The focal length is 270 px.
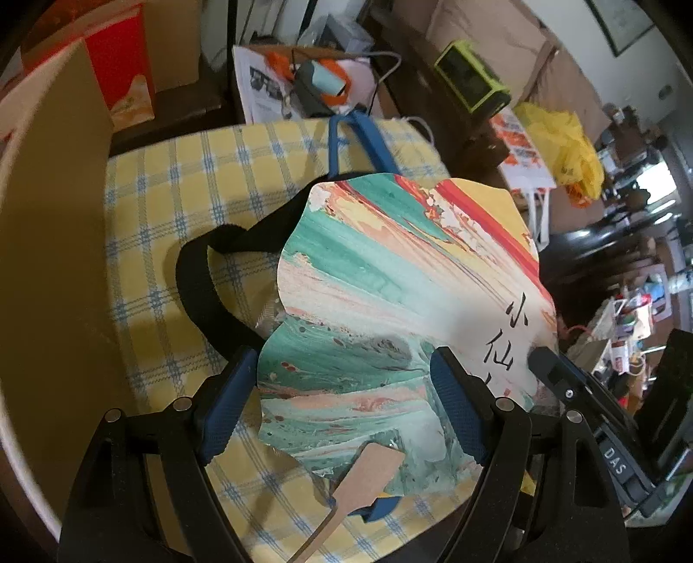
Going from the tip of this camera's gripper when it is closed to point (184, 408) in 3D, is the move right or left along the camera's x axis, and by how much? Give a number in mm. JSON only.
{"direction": "left", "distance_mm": 49}

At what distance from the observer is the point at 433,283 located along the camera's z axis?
137 mm

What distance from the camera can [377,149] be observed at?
21.4 centimetres

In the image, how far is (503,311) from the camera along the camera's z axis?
0.460 ft

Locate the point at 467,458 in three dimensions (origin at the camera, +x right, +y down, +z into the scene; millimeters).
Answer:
(74, 109, 122)

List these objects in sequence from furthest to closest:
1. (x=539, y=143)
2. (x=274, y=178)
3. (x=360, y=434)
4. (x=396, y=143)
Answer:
1. (x=539, y=143)
2. (x=396, y=143)
3. (x=274, y=178)
4. (x=360, y=434)

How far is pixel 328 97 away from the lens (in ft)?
1.541

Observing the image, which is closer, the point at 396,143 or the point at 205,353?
the point at 205,353

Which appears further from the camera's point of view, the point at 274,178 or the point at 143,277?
the point at 274,178

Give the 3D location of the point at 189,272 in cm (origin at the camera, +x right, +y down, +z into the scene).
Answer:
(-9.0, -0.4, 13.7)

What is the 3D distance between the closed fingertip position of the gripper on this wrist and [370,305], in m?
0.025

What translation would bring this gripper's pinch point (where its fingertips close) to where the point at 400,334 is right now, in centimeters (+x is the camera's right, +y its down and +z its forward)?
(2.9, -0.7, 0.1)

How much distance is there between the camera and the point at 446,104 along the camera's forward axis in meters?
0.390

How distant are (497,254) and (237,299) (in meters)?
0.168

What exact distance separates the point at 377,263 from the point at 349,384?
0.061 m

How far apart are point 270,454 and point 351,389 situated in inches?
3.30

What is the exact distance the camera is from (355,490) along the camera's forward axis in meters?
0.110

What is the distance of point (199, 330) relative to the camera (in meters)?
0.153

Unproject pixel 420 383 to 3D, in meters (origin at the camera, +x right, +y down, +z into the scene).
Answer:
(0.040, 0.055, 0.129)

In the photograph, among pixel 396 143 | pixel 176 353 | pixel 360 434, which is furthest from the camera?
pixel 396 143

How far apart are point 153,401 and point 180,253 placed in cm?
10.0

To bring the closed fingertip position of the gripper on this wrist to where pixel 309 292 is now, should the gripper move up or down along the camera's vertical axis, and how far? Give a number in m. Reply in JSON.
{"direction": "up", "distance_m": 0.028}

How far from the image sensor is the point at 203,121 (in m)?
0.408

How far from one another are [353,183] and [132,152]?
199 mm

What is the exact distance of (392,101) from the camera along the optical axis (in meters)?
0.534

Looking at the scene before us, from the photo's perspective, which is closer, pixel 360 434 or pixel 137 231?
pixel 360 434

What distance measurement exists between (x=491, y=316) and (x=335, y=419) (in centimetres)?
10.5
